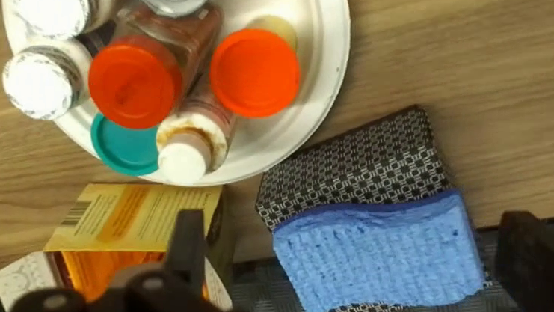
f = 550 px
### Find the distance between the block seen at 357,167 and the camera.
12.8 inches.

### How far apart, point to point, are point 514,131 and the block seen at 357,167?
4.6 inches.

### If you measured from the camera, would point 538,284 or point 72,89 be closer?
Point 538,284.

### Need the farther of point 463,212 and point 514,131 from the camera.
Point 514,131.

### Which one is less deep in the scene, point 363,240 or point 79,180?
Point 363,240.

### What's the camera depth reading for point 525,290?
5.8 inches.

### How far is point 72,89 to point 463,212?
8.8 inches.

